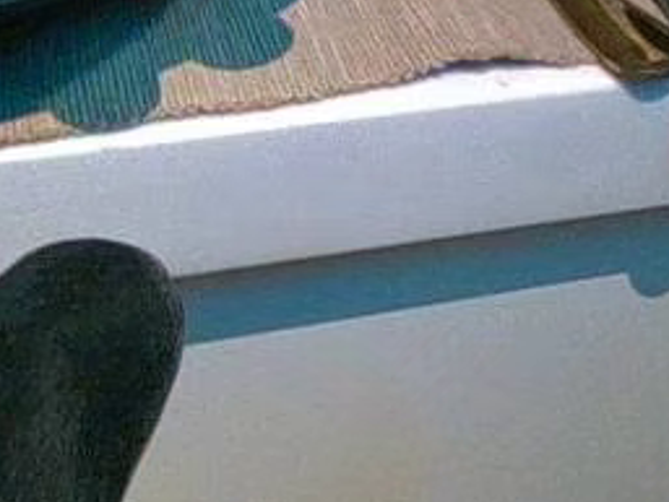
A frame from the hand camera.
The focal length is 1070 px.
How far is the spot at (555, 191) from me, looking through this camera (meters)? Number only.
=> 0.214
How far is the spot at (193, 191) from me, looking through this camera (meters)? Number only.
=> 0.194
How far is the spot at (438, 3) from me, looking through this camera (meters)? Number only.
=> 0.213
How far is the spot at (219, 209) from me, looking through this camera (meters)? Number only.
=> 0.199
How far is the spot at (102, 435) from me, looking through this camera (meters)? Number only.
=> 0.088
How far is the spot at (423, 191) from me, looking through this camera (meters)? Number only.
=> 0.207
